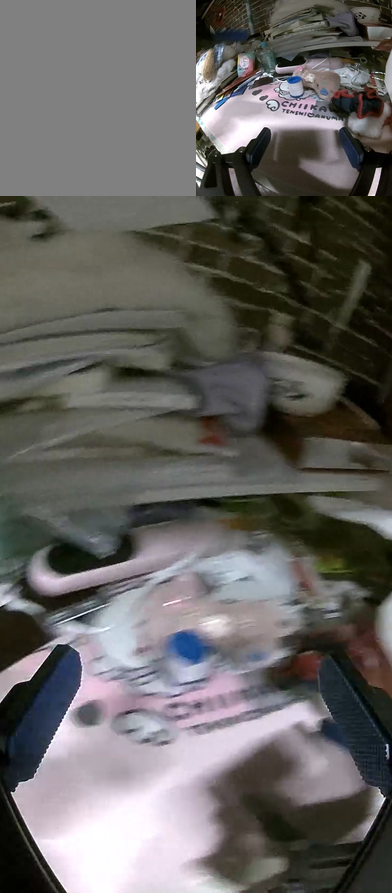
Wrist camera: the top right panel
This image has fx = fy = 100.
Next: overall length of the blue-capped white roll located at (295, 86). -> 44 millimetres
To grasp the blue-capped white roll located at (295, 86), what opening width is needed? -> 28 millimetres
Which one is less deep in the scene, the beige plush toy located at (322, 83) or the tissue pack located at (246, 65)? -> the beige plush toy
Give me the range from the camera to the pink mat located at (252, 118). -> 175 millimetres
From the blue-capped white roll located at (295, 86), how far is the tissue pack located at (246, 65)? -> 256 millimetres
